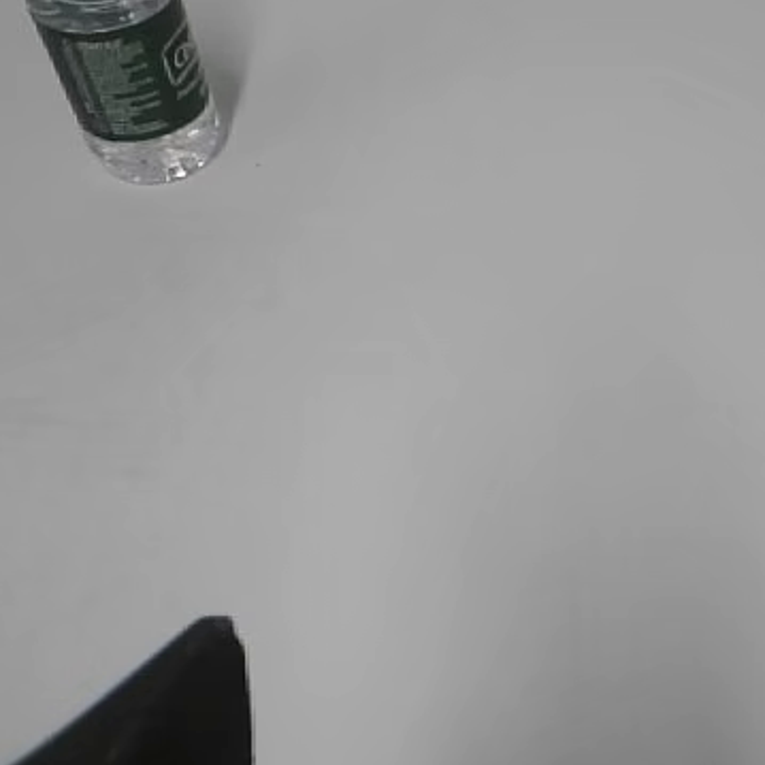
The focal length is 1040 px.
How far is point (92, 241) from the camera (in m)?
0.463
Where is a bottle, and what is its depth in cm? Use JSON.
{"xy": [126, 77], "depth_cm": 43.7}
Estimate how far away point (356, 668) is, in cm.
35.2
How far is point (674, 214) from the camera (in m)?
0.482
